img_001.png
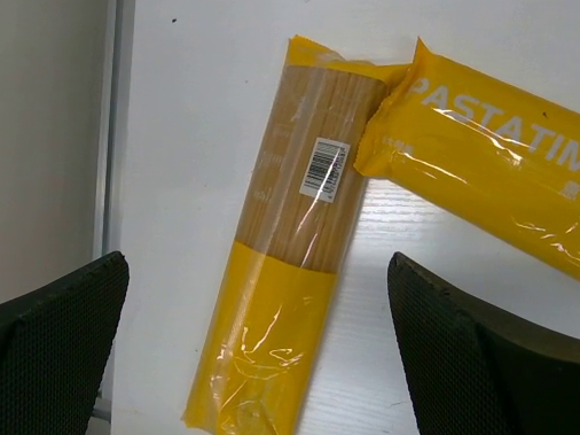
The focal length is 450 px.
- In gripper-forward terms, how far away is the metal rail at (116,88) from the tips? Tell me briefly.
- 25.8 cm more.
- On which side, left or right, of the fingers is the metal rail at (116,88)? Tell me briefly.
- Left, as far as I can tell.
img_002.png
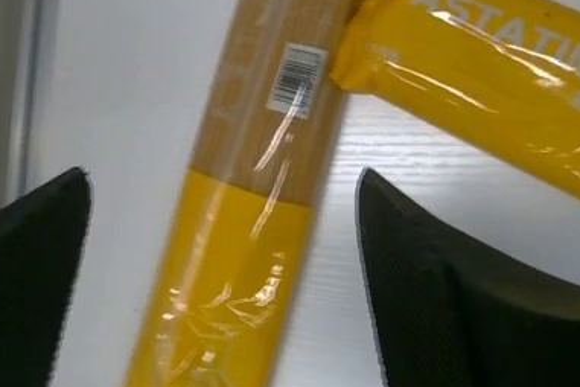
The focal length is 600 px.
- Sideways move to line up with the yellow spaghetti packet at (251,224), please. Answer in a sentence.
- My estimate is 1.0 cm to the right.
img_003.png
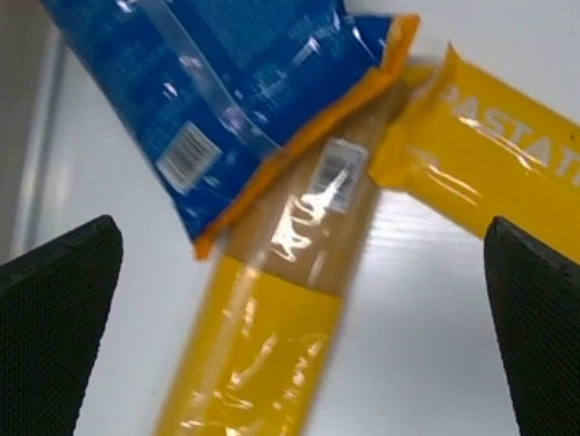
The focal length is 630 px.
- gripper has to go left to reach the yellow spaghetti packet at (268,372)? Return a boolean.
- True
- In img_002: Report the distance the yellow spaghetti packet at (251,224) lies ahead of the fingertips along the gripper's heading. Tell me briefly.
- 7.5 cm forward.
